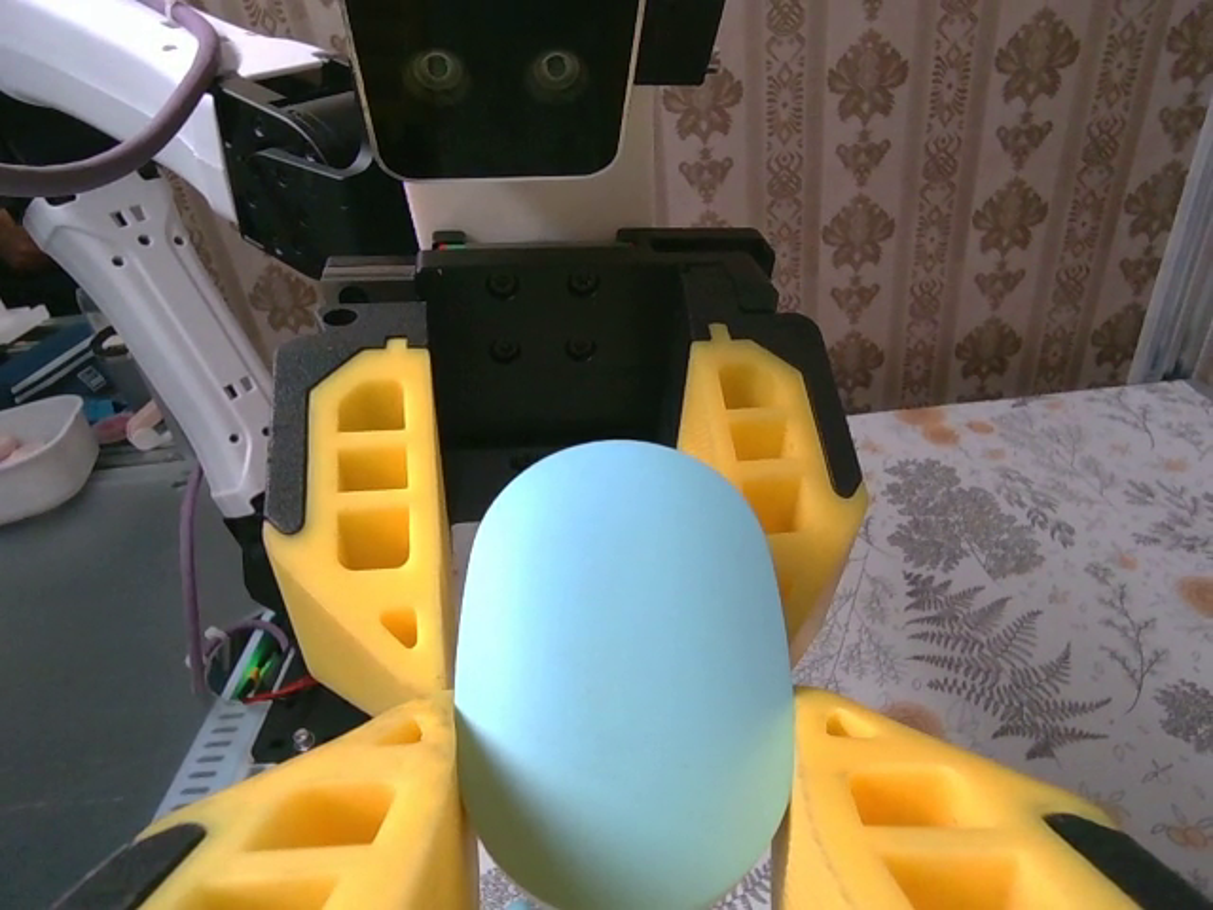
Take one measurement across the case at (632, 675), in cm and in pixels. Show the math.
Real size ≈ 3.9 cm
Opposite edges: (455, 675), (789, 675)
Size in pixels = 789 − 455 = 334 px
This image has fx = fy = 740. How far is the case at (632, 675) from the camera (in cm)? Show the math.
Depth = focal length × real size ÷ size in pixels = 740 × 3.9 ÷ 334 = 8.6 cm
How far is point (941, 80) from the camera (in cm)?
63.2
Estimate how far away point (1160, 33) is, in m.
0.612
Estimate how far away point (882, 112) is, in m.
0.646
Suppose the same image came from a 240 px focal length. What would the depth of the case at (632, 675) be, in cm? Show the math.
Depth = focal length × real size ÷ size in pixels = 240 × 3.9 ÷ 334 = 2.8 cm
